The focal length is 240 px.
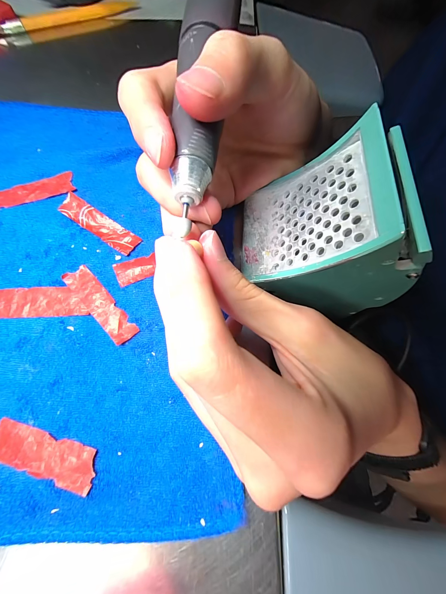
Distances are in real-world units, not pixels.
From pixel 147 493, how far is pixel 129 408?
0.140 ft

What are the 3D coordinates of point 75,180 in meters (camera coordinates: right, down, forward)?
(-0.108, -0.085, 0.179)

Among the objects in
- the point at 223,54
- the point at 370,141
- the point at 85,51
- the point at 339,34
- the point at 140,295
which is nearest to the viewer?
the point at 223,54

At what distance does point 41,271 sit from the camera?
0.522 feet

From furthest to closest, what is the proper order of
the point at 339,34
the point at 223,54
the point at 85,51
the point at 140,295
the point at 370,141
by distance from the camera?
1. the point at 339,34
2. the point at 85,51
3. the point at 140,295
4. the point at 370,141
5. the point at 223,54

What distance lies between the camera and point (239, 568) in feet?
0.394

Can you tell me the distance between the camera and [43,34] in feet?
0.800

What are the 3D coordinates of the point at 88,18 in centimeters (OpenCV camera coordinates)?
(-13.6, -28.4, 24.8)

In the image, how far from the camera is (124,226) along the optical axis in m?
0.171

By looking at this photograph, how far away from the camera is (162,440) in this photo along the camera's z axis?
13.3cm

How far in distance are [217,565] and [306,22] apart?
0.496 m

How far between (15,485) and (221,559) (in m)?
0.110

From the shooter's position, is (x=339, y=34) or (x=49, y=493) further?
(x=339, y=34)

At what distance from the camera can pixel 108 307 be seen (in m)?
0.152

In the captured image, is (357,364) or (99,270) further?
(99,270)

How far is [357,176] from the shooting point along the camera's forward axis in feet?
0.423

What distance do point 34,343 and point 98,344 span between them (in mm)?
37

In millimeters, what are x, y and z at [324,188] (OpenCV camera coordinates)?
(60, -64, 144)

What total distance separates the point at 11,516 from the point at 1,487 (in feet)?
0.050

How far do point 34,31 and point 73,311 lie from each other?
30.1 centimetres

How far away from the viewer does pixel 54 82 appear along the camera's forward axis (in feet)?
0.903

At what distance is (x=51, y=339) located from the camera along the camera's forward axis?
0.146 m
